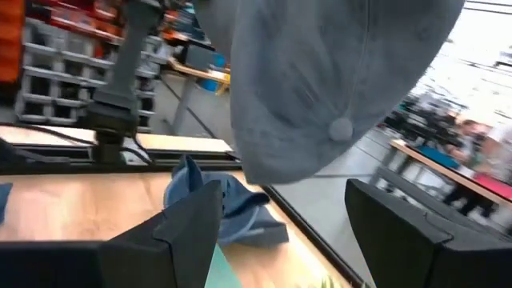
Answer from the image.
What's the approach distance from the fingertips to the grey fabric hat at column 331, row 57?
~8.5 centimetres
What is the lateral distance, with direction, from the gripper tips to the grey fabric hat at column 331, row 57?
Right: 3.9 centimetres
